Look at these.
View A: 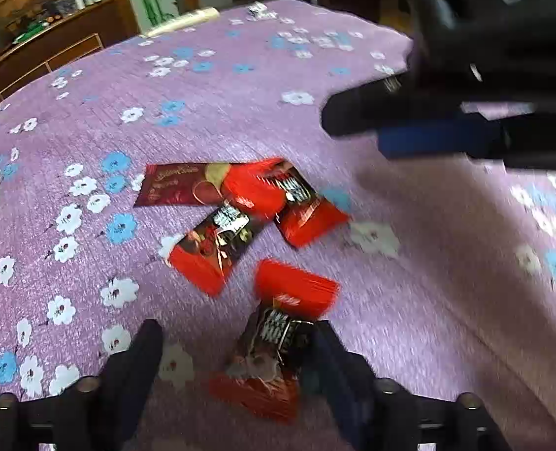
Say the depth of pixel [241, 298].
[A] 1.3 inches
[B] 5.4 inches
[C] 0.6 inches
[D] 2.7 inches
[B]
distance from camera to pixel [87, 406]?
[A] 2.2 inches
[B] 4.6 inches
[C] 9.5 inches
[A]
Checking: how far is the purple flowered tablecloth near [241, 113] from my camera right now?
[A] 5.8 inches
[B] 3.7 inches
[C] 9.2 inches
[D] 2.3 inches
[C]
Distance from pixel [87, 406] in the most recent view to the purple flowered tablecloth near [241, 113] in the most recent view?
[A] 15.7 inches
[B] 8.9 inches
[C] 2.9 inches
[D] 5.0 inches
[B]
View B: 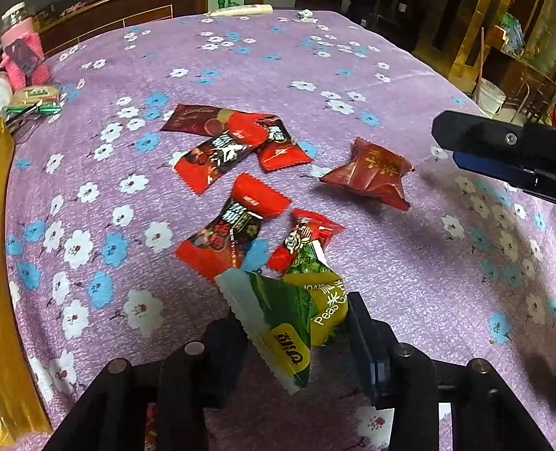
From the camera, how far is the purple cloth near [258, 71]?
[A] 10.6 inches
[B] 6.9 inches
[A]
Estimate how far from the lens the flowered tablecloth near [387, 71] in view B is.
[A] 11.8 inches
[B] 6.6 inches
[A]
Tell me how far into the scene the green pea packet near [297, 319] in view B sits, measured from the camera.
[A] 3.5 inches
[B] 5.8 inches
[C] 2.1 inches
[A]
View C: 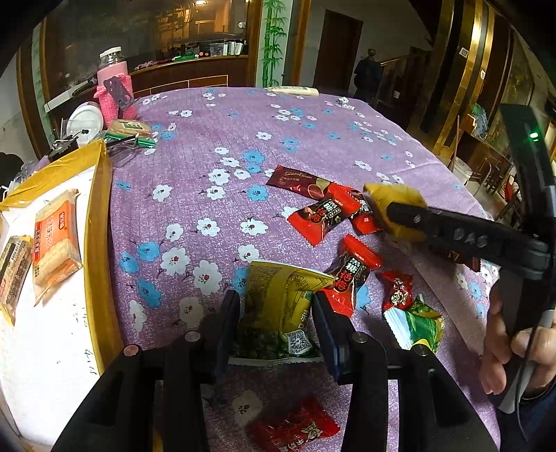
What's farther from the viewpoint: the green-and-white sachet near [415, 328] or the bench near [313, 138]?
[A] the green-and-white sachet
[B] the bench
[B]
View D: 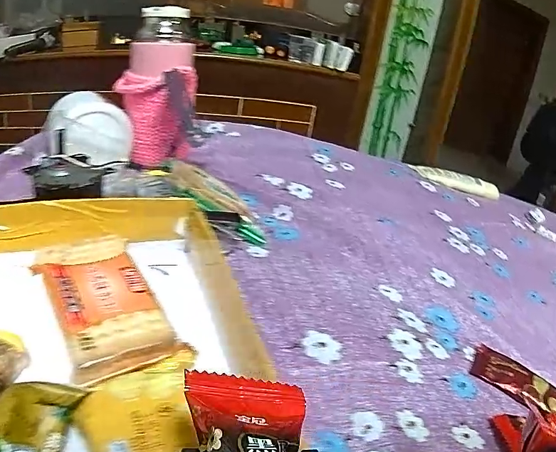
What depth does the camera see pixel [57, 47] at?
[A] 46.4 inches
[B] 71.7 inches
[A]
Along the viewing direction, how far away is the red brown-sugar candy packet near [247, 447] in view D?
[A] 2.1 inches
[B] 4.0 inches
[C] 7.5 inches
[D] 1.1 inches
[B]
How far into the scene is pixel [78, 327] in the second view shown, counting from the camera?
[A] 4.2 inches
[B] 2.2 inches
[A]
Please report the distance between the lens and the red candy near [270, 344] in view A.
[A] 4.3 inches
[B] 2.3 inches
[A]
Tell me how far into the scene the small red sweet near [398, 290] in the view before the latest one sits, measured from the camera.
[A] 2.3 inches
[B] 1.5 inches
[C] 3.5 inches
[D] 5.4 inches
[D]
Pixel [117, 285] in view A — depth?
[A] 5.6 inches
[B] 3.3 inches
[A]
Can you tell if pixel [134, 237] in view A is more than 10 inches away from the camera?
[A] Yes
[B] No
[B]
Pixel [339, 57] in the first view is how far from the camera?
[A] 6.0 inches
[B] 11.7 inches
[B]
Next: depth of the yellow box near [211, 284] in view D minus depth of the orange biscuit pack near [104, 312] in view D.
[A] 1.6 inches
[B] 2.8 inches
[A]
